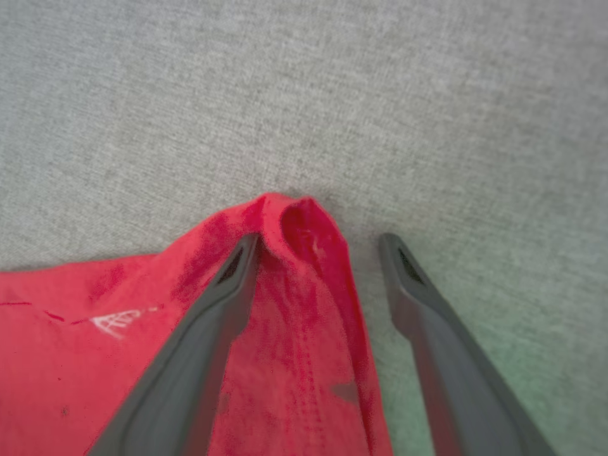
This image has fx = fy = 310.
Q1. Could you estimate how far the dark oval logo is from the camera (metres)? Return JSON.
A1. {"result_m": null}

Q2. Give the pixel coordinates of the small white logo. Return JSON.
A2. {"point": [120, 322]}

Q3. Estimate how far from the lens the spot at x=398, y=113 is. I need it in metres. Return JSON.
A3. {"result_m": 0.090}

